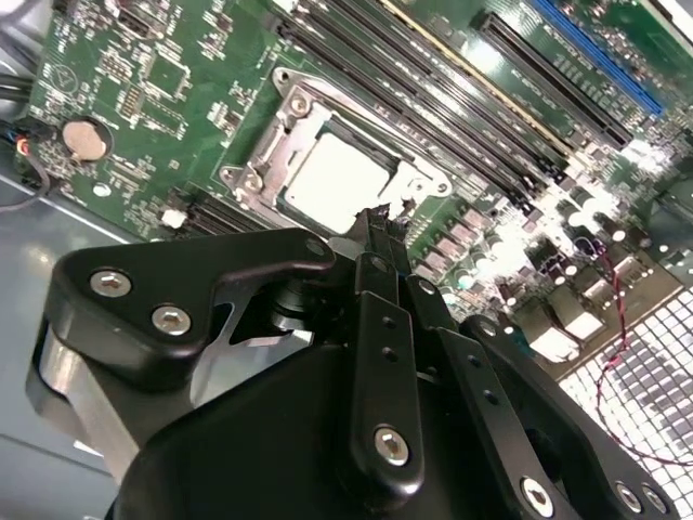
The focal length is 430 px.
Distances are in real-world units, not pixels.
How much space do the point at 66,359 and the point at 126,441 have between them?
19 mm

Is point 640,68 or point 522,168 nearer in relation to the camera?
point 640,68

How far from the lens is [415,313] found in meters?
0.11

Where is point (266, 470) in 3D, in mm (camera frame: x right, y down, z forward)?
(-11, 30, 61)

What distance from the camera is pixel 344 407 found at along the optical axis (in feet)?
0.24

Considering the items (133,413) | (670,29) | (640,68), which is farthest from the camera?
(640,68)

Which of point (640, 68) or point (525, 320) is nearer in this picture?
point (640, 68)

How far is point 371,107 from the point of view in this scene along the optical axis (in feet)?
0.65

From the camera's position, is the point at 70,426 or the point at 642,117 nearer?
the point at 70,426

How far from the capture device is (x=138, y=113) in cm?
20.4

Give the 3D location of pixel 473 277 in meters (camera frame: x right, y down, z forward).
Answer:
(0.074, 0.012, 0.248)

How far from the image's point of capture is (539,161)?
207 millimetres

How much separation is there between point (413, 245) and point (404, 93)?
0.08m

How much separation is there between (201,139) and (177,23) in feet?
0.17

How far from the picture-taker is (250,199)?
225 mm

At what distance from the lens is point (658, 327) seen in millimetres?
207

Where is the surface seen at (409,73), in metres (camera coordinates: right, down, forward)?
(0.029, -0.081, 0.189)

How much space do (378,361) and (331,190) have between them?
0.14 m

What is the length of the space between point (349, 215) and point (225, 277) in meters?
0.14

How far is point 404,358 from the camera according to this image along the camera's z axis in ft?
0.28

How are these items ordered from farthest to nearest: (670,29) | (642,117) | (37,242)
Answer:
(37,242)
(642,117)
(670,29)

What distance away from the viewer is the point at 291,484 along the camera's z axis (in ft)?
0.20

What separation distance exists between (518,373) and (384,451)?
0.180 ft
